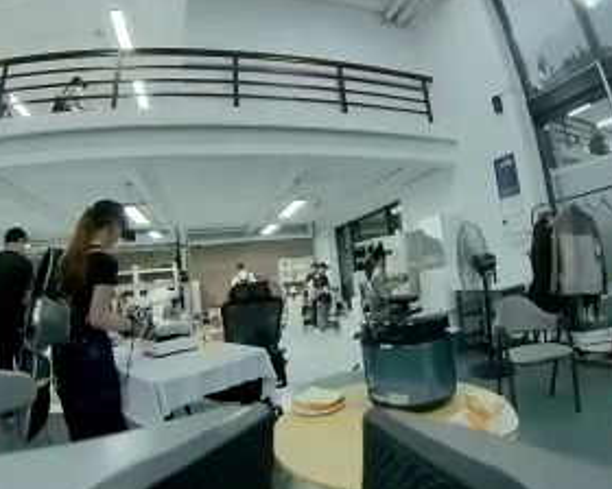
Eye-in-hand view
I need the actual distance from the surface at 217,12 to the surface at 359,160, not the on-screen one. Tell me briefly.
Best guess: 2.61 m.

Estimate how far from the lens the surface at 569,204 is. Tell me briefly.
It's roughly 2.63 m from the lens.

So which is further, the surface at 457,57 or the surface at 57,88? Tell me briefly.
It would be the surface at 457,57.

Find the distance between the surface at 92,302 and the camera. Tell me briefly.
The depth is 1.35 m.

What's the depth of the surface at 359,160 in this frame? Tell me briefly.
3.76 m.

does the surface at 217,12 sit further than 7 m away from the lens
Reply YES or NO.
NO

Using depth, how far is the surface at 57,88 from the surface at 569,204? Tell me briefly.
5.37 m

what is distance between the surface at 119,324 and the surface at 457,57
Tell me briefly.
Best guess: 4.60 m.

